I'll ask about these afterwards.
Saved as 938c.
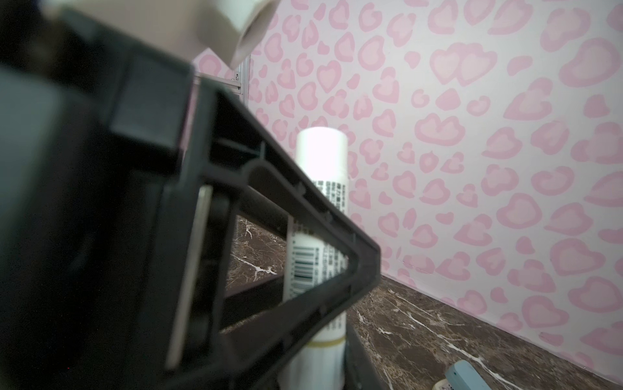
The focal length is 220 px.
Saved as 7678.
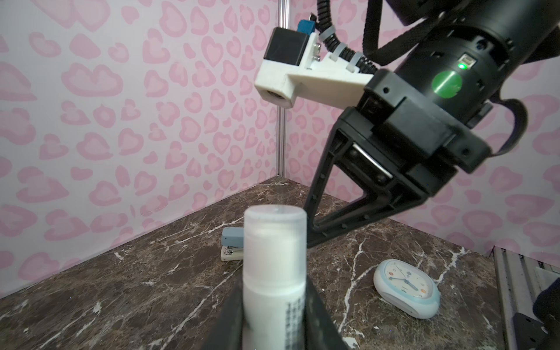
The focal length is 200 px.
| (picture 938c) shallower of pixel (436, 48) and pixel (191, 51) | Pixel (191, 51) |
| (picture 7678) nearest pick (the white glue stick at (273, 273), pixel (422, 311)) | The white glue stick at (273, 273) |
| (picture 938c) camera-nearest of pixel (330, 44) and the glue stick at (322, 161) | The glue stick at (322, 161) |
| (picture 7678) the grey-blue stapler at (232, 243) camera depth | 17.5 in |
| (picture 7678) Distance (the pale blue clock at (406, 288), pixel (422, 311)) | 1.4 in |
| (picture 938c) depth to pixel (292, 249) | 3.2 in |
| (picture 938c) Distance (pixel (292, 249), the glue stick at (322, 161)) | 1.3 in |
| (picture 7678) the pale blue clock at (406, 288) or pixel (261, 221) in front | Pixel (261, 221) |
